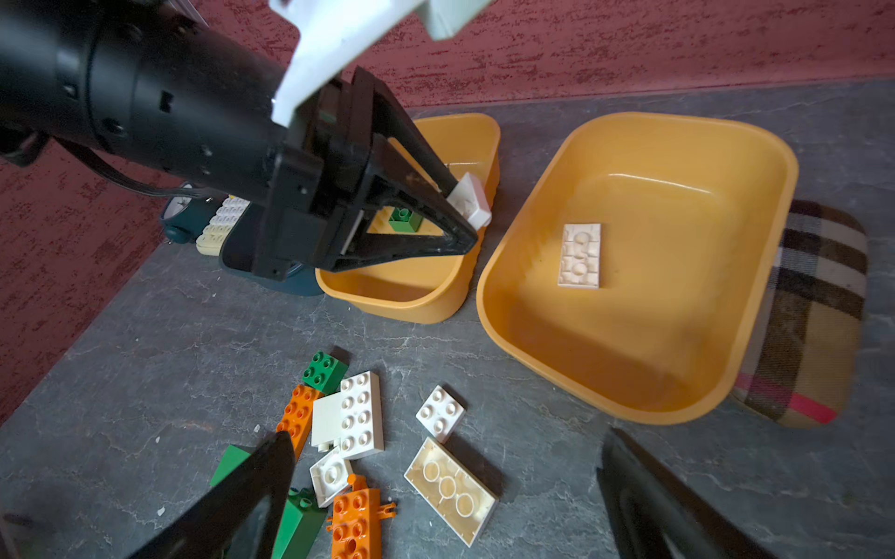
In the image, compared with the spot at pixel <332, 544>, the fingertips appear higher.
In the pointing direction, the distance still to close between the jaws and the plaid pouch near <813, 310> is 4.2 in.
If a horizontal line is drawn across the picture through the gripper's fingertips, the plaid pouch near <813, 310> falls above it.
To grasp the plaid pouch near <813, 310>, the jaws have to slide right.
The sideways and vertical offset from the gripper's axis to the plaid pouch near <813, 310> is 9.3 in to the right and 0.8 in down.
